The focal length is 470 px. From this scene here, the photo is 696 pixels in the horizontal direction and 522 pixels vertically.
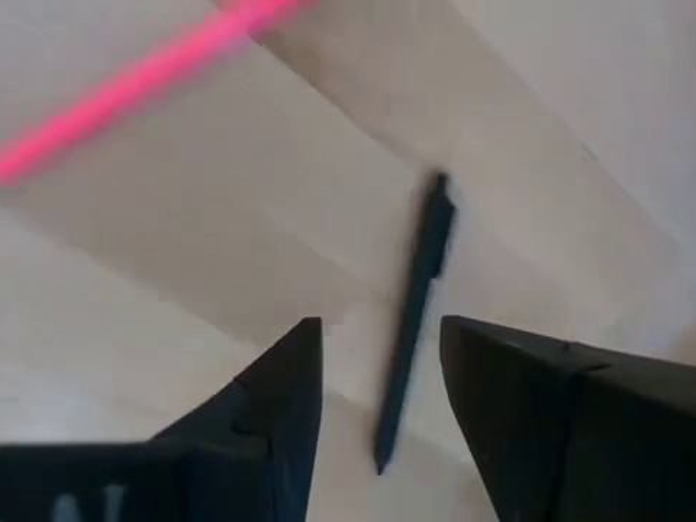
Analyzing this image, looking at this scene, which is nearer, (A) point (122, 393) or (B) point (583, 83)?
(B) point (583, 83)

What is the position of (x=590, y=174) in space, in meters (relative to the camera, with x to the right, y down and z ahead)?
(0.098, -0.035, 0.191)

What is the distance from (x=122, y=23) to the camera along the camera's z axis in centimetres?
14.4

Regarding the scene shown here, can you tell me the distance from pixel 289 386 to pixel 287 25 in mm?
125

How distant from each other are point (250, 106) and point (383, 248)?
0.073 meters

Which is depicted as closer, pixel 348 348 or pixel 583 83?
pixel 583 83

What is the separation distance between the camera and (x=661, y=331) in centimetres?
23.1

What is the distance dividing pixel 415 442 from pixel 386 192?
13.0 cm

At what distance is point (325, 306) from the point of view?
195mm

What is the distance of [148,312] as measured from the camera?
184 mm

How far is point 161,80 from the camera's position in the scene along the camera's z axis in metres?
0.151

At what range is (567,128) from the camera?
181 millimetres

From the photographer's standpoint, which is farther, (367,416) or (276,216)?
(367,416)

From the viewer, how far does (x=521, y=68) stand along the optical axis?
169 mm

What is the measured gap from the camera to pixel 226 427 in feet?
0.194

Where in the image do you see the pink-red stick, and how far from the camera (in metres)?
[135,87], 0.151 metres

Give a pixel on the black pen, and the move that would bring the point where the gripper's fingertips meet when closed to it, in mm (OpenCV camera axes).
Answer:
(415, 319), offset (20, 6, 94)

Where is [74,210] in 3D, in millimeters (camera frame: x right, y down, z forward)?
(-96, -18, 163)

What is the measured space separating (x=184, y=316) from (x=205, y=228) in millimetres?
39
